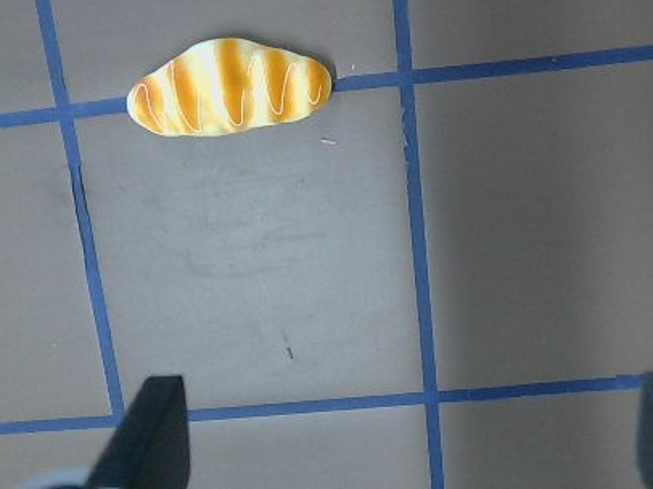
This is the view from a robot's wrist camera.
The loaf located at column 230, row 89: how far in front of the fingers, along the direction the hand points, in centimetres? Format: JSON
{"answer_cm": 35.0}
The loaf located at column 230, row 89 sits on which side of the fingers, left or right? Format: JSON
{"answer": "left"}
